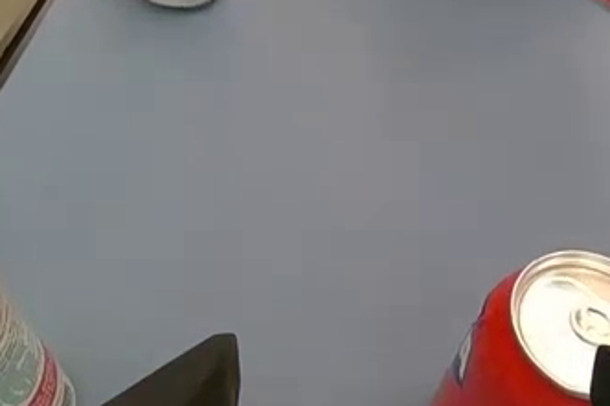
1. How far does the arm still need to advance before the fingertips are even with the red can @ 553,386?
59 mm.
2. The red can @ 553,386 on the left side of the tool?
No.
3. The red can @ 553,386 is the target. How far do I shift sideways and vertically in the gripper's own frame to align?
45 mm right, 40 mm down.
